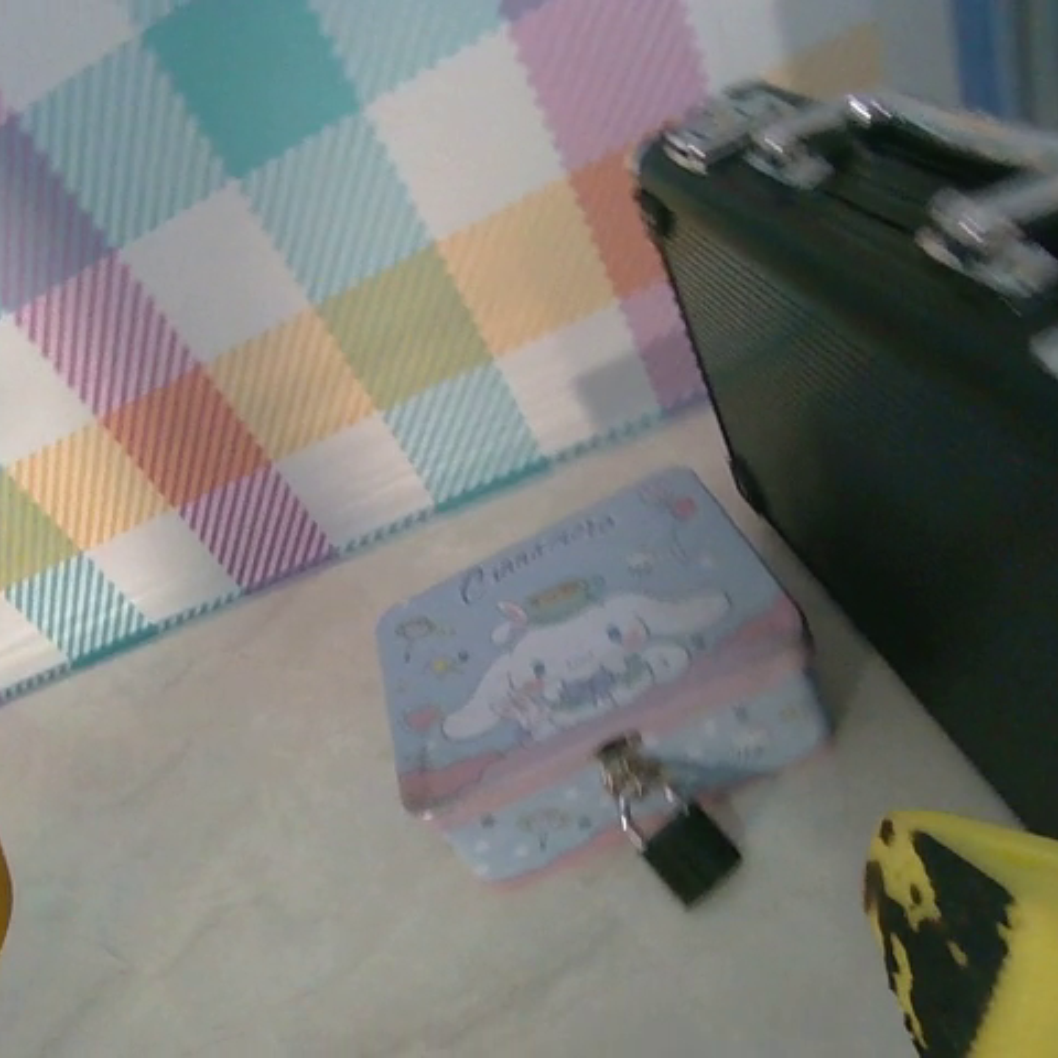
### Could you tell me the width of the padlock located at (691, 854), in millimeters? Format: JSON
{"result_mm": 26}

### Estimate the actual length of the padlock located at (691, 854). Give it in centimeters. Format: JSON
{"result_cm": 7.0}

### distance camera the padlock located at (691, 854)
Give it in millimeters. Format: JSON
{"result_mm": 339}

